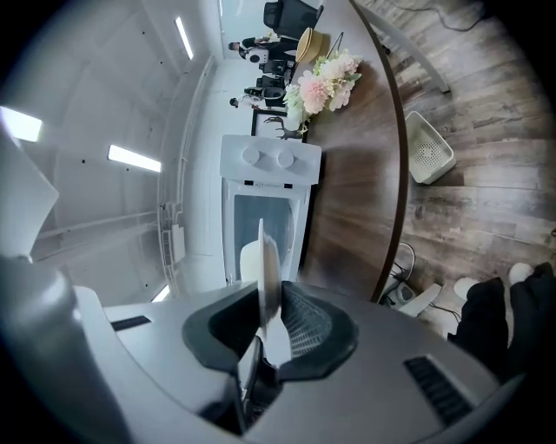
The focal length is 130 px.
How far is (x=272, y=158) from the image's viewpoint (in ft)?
0.941

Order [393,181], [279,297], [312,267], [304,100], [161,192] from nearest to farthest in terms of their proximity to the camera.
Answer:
[279,297] < [393,181] < [304,100] < [312,267] < [161,192]

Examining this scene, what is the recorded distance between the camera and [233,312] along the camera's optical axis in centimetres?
6.5

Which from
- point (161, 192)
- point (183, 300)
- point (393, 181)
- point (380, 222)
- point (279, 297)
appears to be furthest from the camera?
point (161, 192)

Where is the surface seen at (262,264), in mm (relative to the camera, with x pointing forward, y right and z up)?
(94, -11, -33)

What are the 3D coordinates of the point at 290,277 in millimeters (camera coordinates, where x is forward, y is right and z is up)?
(437, 45, -200)

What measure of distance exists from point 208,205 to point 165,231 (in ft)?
4.309

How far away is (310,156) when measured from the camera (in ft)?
0.984

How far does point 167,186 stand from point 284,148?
152.37 inches

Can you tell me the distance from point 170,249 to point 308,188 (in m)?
3.819

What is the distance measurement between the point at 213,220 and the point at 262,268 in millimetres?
3918

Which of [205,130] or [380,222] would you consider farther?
[205,130]

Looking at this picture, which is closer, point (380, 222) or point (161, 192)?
point (380, 222)

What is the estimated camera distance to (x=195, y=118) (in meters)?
2.784

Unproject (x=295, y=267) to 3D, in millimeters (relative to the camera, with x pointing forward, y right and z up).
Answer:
(430, 61, -162)

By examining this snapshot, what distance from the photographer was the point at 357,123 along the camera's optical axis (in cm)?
19.1

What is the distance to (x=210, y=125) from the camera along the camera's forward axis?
2.923 meters

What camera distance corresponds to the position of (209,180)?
10.762 ft

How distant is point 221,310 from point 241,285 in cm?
2.9

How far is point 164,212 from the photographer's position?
2.639m

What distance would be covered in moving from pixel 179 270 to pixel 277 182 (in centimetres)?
460.1

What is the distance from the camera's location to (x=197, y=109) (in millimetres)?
2697

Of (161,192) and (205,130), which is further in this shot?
(205,130)
